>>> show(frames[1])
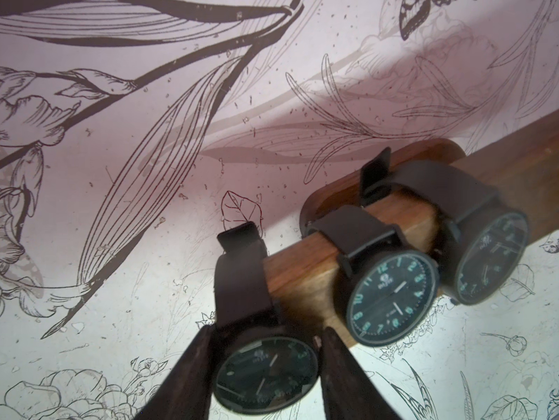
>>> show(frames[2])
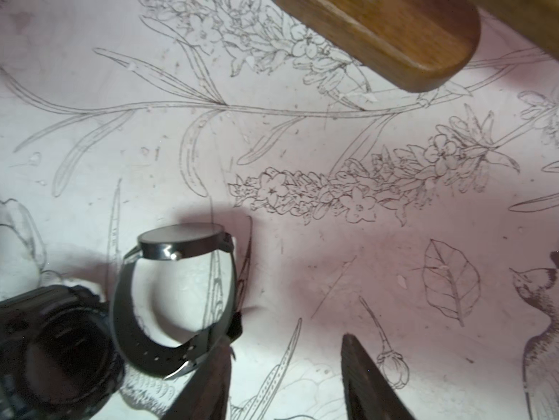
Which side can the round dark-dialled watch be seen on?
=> left
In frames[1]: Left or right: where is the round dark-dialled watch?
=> right
